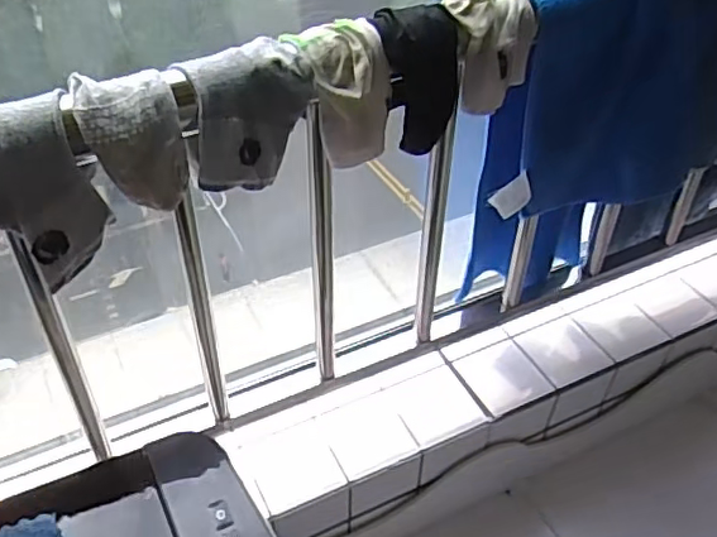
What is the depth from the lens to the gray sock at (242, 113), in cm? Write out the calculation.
Edges: (256, 38), (256, 190)
Physical size across the line of sight: about 11.5 cm
Size in the image = 190 - 38 = 152 px
Focal length: about 710 px
Depth = focal length * physical size / size in the image = 710 * 11.5 / 152 = 53.7 cm
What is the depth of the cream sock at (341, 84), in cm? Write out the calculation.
Edges: (323, 23), (378, 156)
Physical size across the line of sight: about 11.5 cm
Size in the image = sqrt((378 - 323)^2 + (156 - 23)^2) = 144 px
Depth = focal length * physical size / size in the image = 710 * 11.5 / 144 = 56.7 cm
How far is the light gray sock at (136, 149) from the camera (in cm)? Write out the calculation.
Edges: (147, 69), (147, 208)
Physical size across the line of sight: about 10.0 cm
Size in the image = 208 - 69 = 139 px
Depth = focal length * physical size / size in the image = 710 * 10.0 / 139 = 51.1 cm
